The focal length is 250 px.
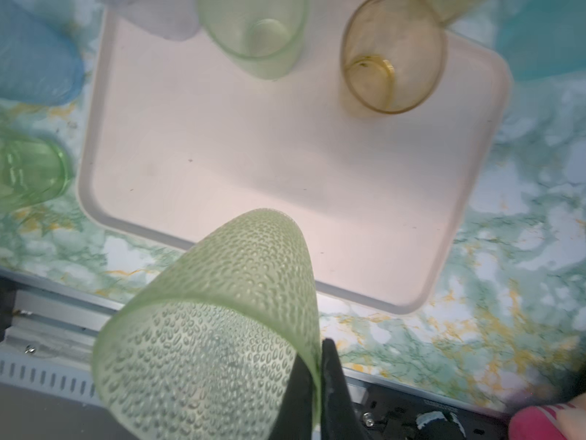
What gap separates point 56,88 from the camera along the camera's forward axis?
0.23m

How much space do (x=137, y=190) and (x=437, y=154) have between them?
313mm

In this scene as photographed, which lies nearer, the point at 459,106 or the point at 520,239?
the point at 459,106

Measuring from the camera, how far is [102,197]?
266mm

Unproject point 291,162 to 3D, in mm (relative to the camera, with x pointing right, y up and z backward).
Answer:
(0, 56, -255)

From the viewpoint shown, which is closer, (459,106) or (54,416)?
(459,106)

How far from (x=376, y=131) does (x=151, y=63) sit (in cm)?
22.8

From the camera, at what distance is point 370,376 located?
301mm

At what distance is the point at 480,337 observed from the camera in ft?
0.94

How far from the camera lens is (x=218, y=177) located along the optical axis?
0.852ft

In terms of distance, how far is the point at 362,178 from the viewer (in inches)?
10.04

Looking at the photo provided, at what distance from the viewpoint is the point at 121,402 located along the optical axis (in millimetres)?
95

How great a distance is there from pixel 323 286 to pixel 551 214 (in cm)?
27.0

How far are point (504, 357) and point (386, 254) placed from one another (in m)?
0.20

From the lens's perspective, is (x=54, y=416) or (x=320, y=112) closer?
(x=320, y=112)

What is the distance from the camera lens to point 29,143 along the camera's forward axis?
232mm

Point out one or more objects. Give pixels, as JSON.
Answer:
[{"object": "pale green dimpled glass", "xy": [225, 304]}]

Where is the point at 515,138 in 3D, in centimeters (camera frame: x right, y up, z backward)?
(23.9, 8.2, -24.5)
